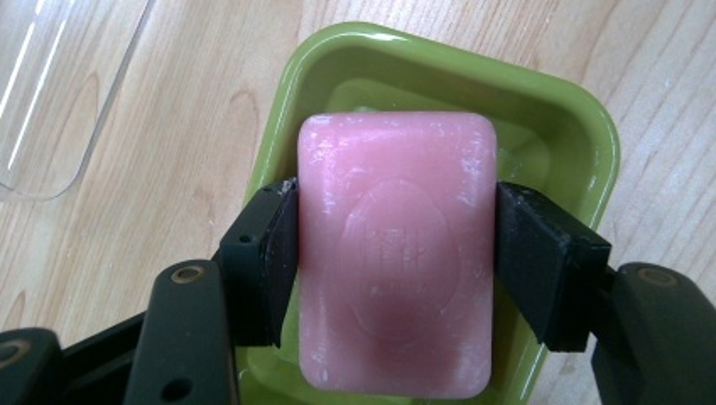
1. 26cm: is pixel (161, 149) farther than that from the camera?
no
2. please estimate depth for the green soap dish at (549, 127)
Depth: 10cm.
